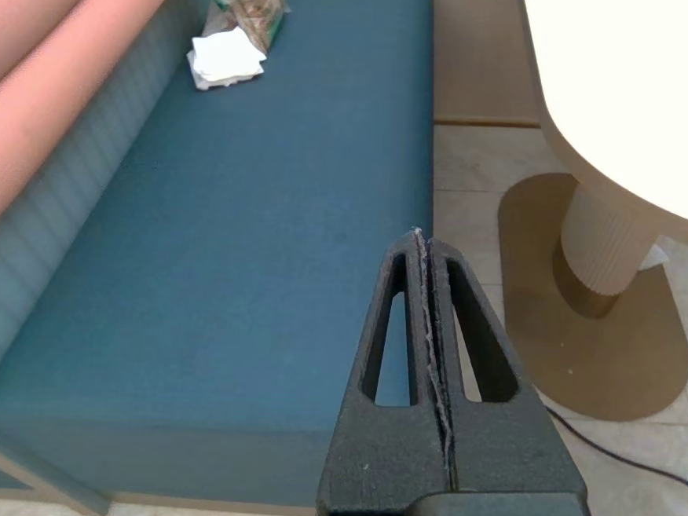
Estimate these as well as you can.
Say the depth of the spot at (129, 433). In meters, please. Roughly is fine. Roughly 0.56 meters
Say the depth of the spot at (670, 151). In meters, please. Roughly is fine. Roughly 0.35 meters
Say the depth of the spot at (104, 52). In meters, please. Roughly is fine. Roughly 0.69 meters
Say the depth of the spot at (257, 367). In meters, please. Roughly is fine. Roughly 0.56 meters
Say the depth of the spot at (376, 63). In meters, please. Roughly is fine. Roughly 0.97 meters
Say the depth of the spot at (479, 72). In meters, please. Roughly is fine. Roughly 1.48 meters
